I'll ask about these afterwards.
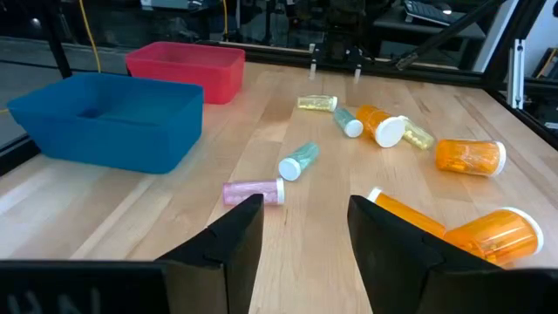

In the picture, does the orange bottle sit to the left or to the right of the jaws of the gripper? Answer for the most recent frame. right
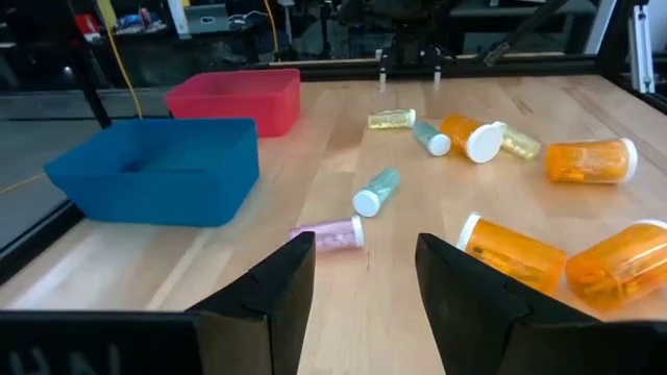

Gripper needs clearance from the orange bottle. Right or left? left
